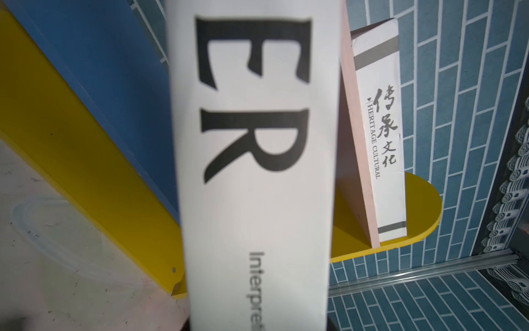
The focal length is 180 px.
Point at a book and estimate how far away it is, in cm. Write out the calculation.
Location: (370, 166)
Edges: (364, 27), (373, 247)
Apparent size = √((373 − 364)² + (247 − 27)²) = 220 px
True size ≈ 27.5 cm
Depth = focal length × true size ÷ apparent size = 180 × 27.5 ÷ 220 = 22.5 cm
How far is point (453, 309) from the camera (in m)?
0.639
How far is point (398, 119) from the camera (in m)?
0.205
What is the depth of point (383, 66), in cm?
18.1
